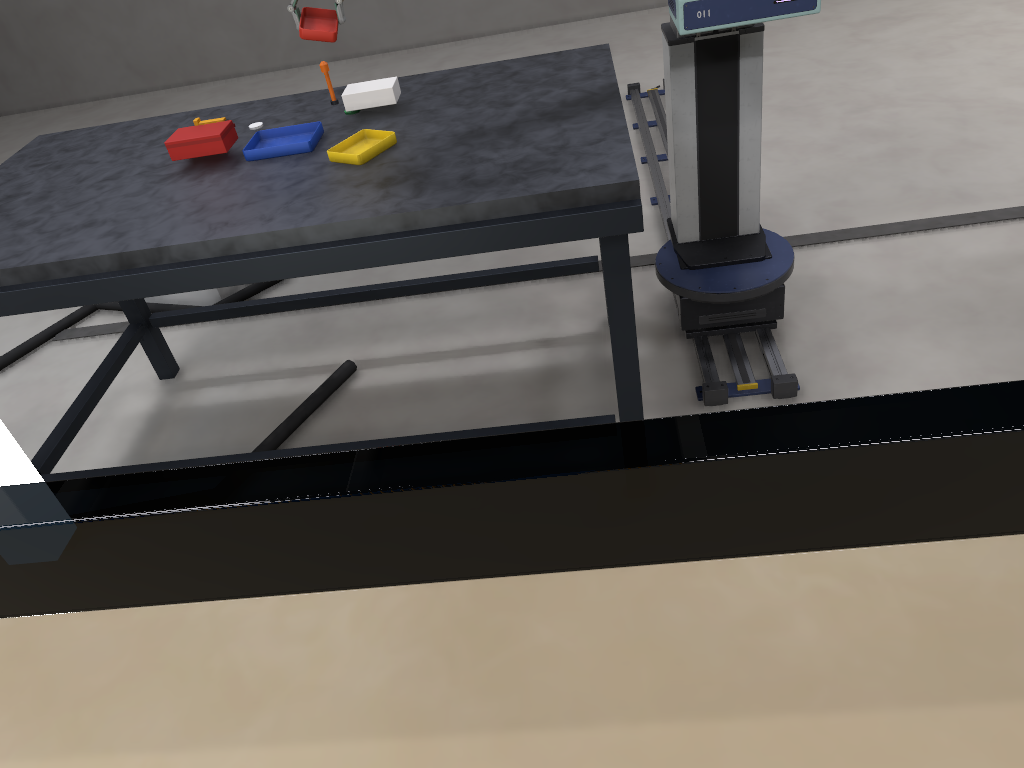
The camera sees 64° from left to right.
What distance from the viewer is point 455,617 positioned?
361mm

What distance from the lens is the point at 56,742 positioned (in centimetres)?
34.4

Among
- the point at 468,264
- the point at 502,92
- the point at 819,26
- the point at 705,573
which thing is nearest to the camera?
the point at 705,573

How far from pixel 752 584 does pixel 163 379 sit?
3.055m

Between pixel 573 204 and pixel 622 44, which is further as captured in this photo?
pixel 622 44

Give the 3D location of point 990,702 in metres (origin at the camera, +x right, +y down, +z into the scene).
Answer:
(0.171, 0.114, 0.293)

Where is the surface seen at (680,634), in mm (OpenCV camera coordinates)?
(69, 103, 335)

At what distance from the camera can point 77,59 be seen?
249.77 inches

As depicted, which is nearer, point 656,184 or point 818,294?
point 818,294

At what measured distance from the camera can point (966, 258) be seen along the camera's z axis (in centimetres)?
282.7

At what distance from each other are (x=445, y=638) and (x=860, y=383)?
231.5 centimetres

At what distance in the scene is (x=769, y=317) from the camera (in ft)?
8.501

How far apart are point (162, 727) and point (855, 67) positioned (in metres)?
4.899

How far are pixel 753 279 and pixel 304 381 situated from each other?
5.111 ft

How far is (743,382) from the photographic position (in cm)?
245.7

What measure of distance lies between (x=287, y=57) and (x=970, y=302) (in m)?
5.356

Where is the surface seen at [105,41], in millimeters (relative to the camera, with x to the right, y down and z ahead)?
(-3110, -2620, 6255)

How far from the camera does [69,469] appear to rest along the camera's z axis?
2714 millimetres

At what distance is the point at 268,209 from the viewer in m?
1.801

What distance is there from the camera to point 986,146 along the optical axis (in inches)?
135.90

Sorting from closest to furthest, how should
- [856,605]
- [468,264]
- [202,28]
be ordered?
1. [856,605]
2. [468,264]
3. [202,28]

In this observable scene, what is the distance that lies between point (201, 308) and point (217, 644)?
2.737 metres
